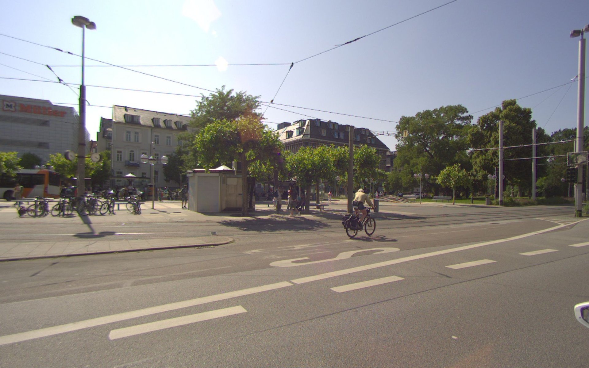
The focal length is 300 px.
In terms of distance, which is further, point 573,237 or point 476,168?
point 476,168

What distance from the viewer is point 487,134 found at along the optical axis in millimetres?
48735

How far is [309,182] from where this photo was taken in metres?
20.8

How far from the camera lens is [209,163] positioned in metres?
18.0

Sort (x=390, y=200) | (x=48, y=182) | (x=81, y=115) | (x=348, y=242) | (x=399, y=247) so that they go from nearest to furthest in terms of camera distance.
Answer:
(x=399, y=247) → (x=348, y=242) → (x=81, y=115) → (x=48, y=182) → (x=390, y=200)

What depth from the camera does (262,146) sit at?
18046 millimetres

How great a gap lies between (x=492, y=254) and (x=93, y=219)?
56.3 feet

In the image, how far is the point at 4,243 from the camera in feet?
30.9

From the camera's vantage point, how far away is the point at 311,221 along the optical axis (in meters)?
16.3

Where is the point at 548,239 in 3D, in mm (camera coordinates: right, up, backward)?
(8491, -1708, -10164)

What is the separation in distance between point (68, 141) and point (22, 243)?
185ft

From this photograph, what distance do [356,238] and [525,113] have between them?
164ft

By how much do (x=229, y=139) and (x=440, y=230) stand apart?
11314 mm

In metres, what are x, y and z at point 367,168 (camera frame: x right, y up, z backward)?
(5.28, 1.29, -22.64)

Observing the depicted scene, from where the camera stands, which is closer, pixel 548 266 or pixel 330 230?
pixel 548 266

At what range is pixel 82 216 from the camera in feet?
55.0

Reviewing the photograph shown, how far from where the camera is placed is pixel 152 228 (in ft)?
42.2

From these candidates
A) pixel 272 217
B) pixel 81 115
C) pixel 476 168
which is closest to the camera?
pixel 272 217

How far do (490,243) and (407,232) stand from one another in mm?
3119

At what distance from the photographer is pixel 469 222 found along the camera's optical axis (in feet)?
52.6

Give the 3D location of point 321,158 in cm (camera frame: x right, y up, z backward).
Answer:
(166, 183, -2061)

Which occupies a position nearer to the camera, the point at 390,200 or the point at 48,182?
the point at 48,182

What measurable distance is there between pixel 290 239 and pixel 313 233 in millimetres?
1762
